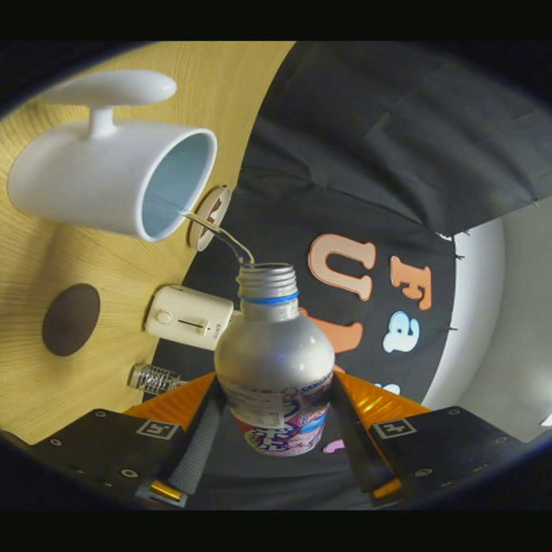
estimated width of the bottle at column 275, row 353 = 6.0 cm.
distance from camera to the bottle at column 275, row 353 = 10.8 cm.
